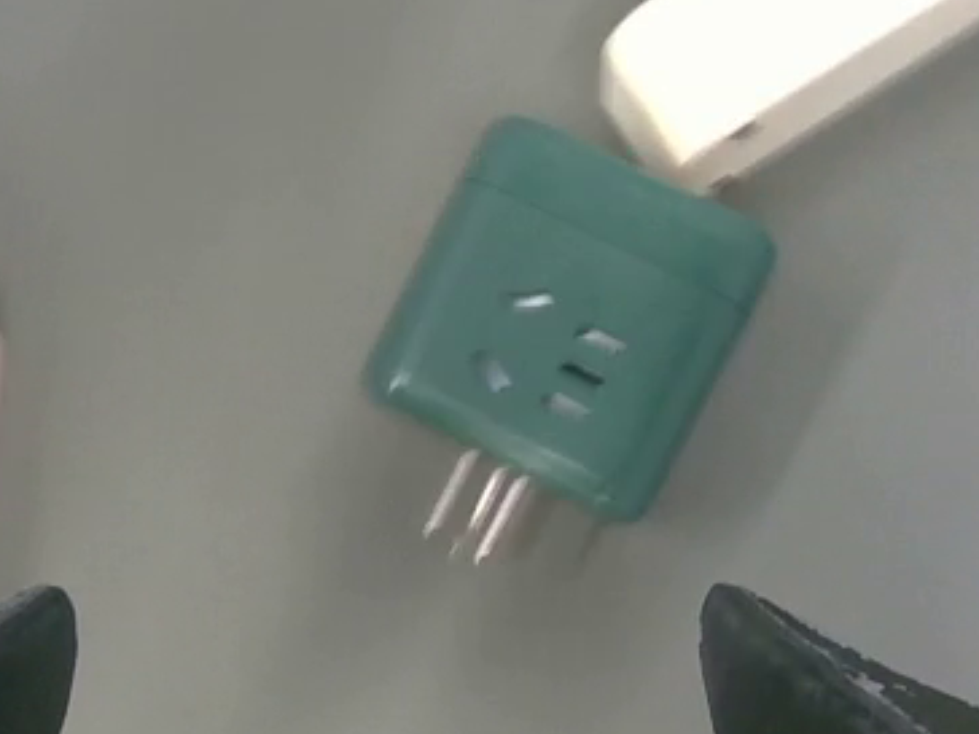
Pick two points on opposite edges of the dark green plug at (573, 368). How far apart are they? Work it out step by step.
Actual span ≈ 5.5 cm
Endpoints: (406, 285), (690, 427)
Span in pixels = √((690 − 406)² + (427 − 285)²) = 318 px
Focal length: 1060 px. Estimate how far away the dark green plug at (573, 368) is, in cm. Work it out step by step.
Depth = focal length × actual span ÷ span in pixels = 1060 × 5.5 ÷ 318 = 18.3 cm
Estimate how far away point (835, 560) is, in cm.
22.7
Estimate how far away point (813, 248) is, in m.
0.228
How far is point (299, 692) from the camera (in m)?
0.244
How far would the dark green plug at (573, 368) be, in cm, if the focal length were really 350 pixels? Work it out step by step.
Depth = focal length × actual span ÷ span in pixels = 350 × 5.5 ÷ 318 = 6.1 cm
